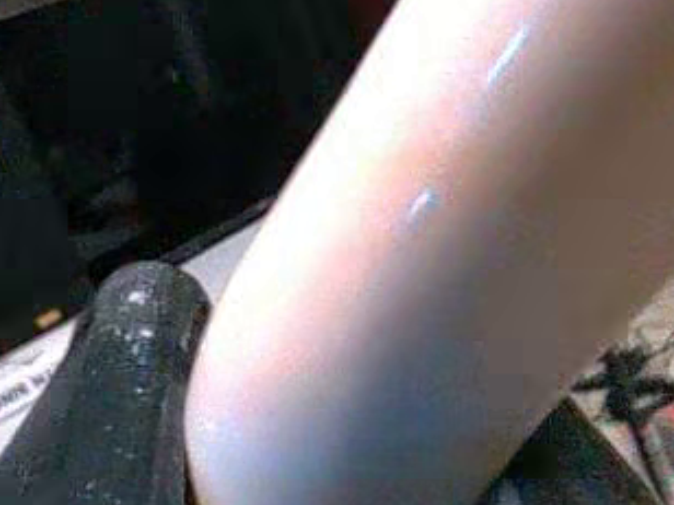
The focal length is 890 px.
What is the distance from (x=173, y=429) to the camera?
64mm

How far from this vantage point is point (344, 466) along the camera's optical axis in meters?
0.061

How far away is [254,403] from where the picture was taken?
62 mm

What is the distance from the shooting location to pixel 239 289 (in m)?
0.066

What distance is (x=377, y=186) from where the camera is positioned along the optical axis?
0.059m

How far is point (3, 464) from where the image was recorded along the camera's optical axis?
0.199ft

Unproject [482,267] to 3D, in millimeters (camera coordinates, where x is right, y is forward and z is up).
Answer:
(9, 58, -1)

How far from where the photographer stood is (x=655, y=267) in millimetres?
62

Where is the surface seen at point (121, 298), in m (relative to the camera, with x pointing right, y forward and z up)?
(-0.018, 0.075, -0.004)

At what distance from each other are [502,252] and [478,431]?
12mm

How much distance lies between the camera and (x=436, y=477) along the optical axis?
62 mm

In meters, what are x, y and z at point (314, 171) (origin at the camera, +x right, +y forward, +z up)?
(-0.002, 0.063, 0.006)

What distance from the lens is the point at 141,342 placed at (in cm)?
6.8

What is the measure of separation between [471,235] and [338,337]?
1.1 centimetres
